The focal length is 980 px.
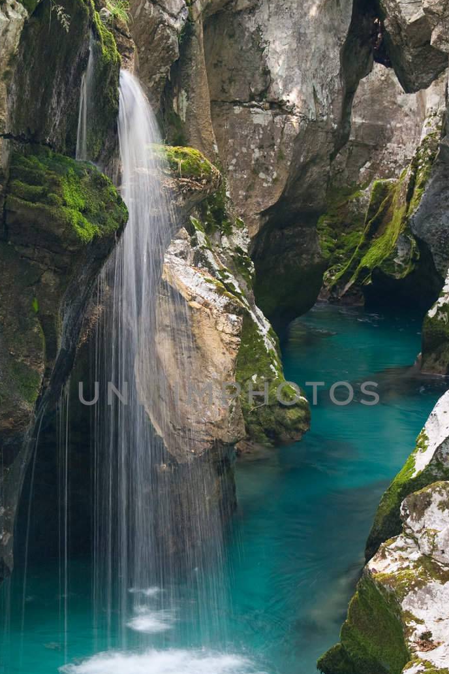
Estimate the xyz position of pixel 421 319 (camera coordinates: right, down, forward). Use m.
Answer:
(4.98, -0.45, 24.63)

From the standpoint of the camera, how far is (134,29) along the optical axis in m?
11.7

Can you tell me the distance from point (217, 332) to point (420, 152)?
37.2ft

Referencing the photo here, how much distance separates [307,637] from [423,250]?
42.6 ft

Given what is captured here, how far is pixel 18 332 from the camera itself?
6650mm

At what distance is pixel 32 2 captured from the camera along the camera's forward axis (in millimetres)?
6437

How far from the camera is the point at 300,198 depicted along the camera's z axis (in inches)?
652

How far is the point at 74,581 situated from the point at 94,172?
4336 millimetres

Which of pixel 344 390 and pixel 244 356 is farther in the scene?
pixel 344 390

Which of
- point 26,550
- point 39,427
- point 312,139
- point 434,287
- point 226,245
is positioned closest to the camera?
point 39,427

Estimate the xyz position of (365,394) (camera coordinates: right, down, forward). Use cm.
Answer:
(254, 104, 1750)

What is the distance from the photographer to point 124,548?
33.1ft

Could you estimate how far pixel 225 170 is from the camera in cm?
1539

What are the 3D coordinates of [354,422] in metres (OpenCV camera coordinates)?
(2.12, 1.39, 15.80)

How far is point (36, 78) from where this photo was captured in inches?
268

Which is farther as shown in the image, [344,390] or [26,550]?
[344,390]

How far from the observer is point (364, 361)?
20.3 meters

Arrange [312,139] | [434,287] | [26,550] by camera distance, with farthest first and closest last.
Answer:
[434,287] → [312,139] → [26,550]

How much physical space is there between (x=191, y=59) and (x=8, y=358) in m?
7.93

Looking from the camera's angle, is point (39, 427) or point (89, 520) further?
point (89, 520)

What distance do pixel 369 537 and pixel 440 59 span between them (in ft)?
29.9

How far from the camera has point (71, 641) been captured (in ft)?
28.3

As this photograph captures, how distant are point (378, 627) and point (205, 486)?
4.66 metres
